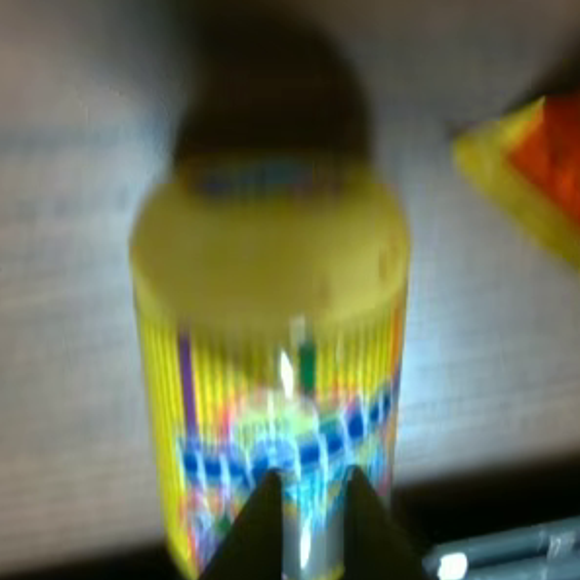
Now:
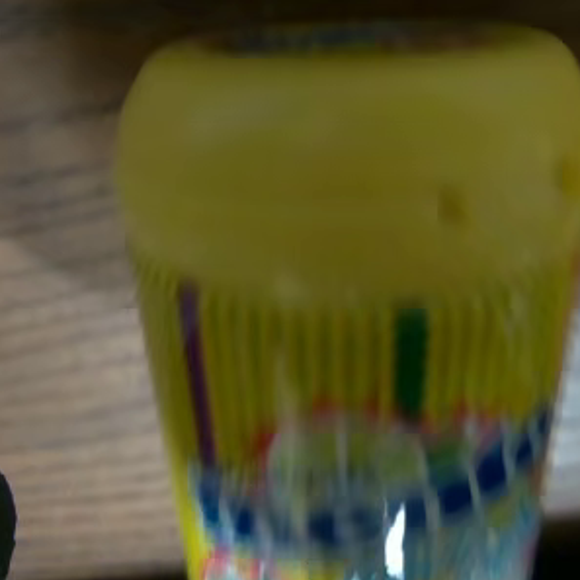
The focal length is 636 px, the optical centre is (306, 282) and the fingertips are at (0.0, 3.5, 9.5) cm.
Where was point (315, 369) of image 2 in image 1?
[256, 368]
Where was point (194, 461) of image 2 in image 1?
[180, 430]
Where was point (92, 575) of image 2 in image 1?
[64, 560]
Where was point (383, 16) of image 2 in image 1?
[265, 146]
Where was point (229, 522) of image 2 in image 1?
[202, 467]
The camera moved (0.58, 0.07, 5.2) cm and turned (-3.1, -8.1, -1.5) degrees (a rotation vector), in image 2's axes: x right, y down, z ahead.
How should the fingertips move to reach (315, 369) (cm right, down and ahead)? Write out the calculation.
In image 1: (256, 368)
Lens distortion: small
Without the rotation = (256, 368) rotated by (3.1, 8.1, 1.5) degrees = (344, 333)
Disparity in y = 333 - 369 = -36 px
Pixels from centre = 333 - 282 = 51 px
Depth = (focal length * move down - pixels from centre * move ahead) / disparity = (636 * 0.07 - 51 * 5.2) / (-36) = (44.52 - 265.2) / (-36) = -220.68 / (-36) = 6.1 cm
Right of the camera = (x - centre x) * depth / focal length = (315 - 306) * 6.1 / 636 = 0.1 cm
Down from the camera = (y - centre y) * depth / focal length = (369 - 282) * 6.1 / 636 = 0.8 cm
Offset = (right, down, depth) - fingertips = (0.1, 0.8, 6.1) - (0.0, 3.5, 9.5) = (0.1, -2.7, -3.4) cm
Between the fingers? no
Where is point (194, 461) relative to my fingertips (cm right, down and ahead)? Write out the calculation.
In image 1: (180, 430)
Lens distortion: small
Without the rotation = (180, 430) rotated by (3.1, 8.1, 1.5) degrees = (269, 390)
Disparity in x = 269 - 194 = 75 px
Pixels from centre = 269 - 306 = -37 px
Depth = (focal length * move right - pixels from centre * move ahead) / disparity = (636 * 0.58 - (-37) * 5.2) / 75 = (368.88 - (-192.4)) / 75 = 561.28 / 75 = 7.5 cm
Right of the camera = (x - centre x) * depth / focal length = (194 - 306) * 7.5 / 636 = -1.3 cm
Down from the camera = (y - centre y) * depth / focal length = (461 - 282) * 7.5 / 636 = 2.1 cm
Offset = (right, down, depth) - fingertips = (-1.3, 2.1, 7.5) - (0.0, 3.5, 9.5) = (-1.3, -1.4, -2.0) cm
Between the fingers? no
